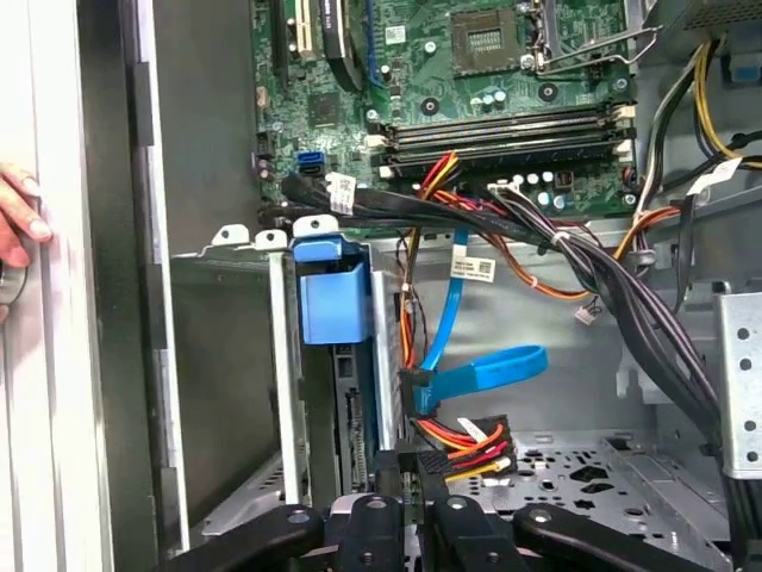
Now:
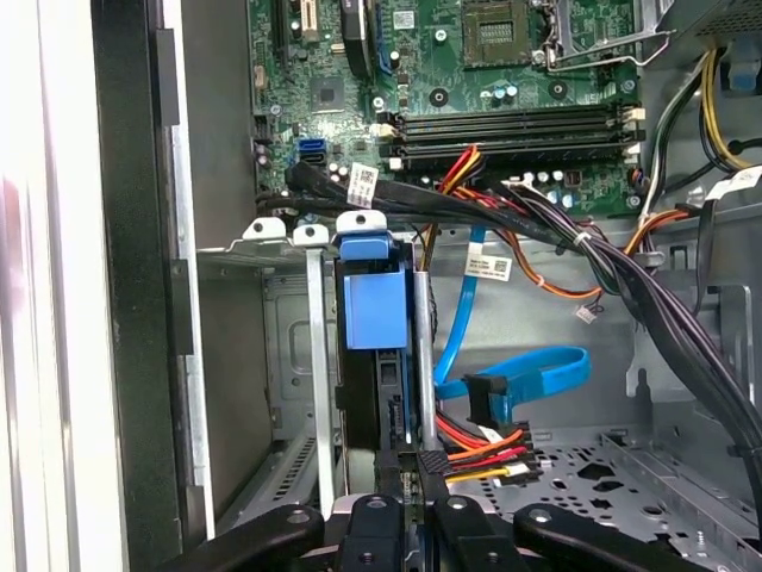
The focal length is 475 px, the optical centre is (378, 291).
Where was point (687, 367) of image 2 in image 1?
[654, 364]
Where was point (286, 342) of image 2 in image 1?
hidden
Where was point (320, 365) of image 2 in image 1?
[284, 360]
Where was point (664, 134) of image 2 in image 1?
[660, 130]
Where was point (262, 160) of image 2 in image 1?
[264, 173]
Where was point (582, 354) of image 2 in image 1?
[537, 350]
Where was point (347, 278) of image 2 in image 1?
[303, 278]
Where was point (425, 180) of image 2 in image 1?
[416, 186]
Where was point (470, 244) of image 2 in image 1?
[454, 247]
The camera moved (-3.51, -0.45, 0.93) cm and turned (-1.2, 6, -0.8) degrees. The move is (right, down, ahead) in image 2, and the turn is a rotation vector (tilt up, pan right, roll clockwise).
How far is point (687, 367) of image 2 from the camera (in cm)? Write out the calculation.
Match in image 1: (654, 364)
Lens distortion: small
Corrected for the turn = (654, 364) rotated by (1.2, -6, 0.8) degrees = (589, 354)
Disparity in x = 589 − 687 = -98 px
Pixels from centre = 589 − 378 = 211 px
Depth = (focal length × move right − pixels from centre × move ahead) / disparity = (475 × (-3.51) − 211 × 0.93) / (-98) = (-1667.25 − 196.23) / (-98) = -1863.48 / (-98) = 19.0 cm
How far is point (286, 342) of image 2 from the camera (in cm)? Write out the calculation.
Match in image 1: hidden, so can't triangulate
Depth by eye ≈ 31.8 cm
